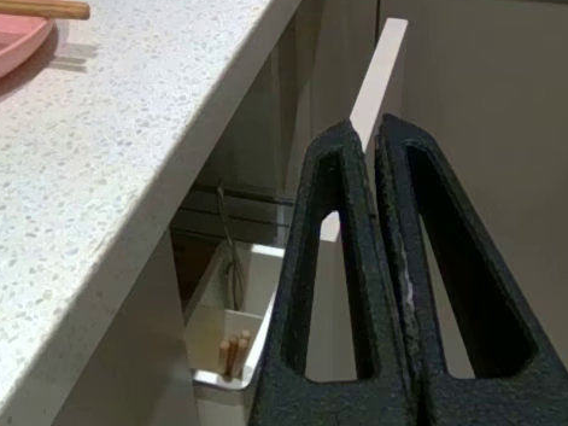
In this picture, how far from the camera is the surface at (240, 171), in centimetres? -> 83.4 cm
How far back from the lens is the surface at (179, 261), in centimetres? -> 75.5 cm
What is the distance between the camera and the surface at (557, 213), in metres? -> 0.857 m
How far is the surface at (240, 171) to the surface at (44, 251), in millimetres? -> 489 mm
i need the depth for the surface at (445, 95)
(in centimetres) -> 80.1 cm
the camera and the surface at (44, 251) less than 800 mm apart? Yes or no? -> yes
